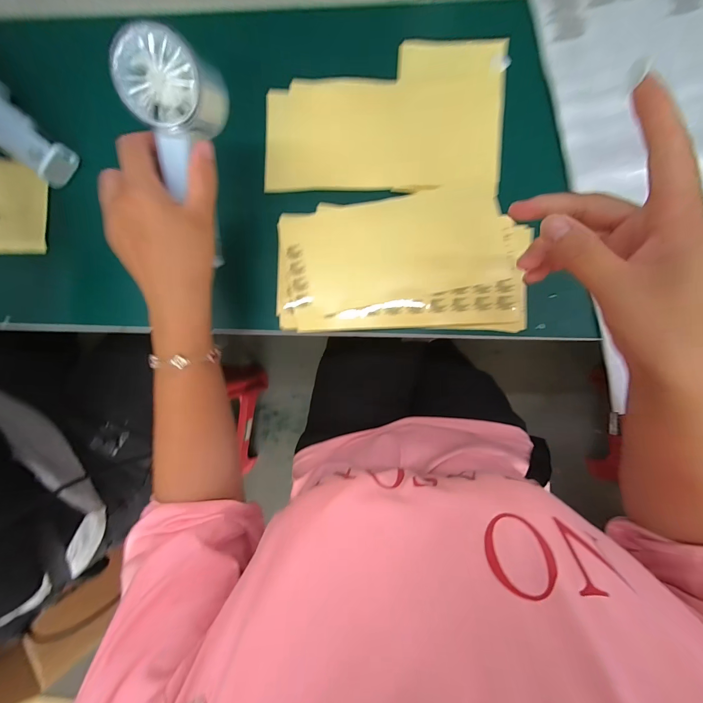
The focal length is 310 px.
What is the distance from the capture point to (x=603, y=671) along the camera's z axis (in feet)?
0.490

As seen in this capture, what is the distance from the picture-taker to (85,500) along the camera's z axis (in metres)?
0.425

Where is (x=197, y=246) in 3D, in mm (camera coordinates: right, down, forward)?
(-116, -79, 236)

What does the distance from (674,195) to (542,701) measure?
0.843 feet

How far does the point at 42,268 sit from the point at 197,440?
0.279m

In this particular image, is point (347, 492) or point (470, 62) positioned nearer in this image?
point (347, 492)

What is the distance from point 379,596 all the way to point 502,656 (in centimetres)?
6.7

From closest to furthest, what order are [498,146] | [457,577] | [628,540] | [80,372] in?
[457,577], [628,540], [498,146], [80,372]

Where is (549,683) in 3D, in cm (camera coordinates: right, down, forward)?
(9.5, 15.9, 15.0)

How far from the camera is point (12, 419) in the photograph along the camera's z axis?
433 mm

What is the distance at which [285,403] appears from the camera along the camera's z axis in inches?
42.01

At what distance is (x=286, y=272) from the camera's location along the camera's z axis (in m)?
0.325

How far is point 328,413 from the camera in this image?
20.09 inches

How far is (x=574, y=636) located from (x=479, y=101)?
1.407 feet

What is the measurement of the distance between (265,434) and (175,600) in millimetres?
881

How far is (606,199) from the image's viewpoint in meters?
0.194

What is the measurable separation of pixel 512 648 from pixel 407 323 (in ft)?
0.783

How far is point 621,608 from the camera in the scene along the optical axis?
167mm

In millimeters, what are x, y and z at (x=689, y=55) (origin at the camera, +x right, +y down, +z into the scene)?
(329, -289, 306)

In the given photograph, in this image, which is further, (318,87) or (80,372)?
(80,372)

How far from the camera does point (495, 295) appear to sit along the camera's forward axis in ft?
1.013

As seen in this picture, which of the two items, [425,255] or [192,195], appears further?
[425,255]

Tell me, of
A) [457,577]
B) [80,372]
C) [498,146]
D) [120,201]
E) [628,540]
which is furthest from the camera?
[80,372]
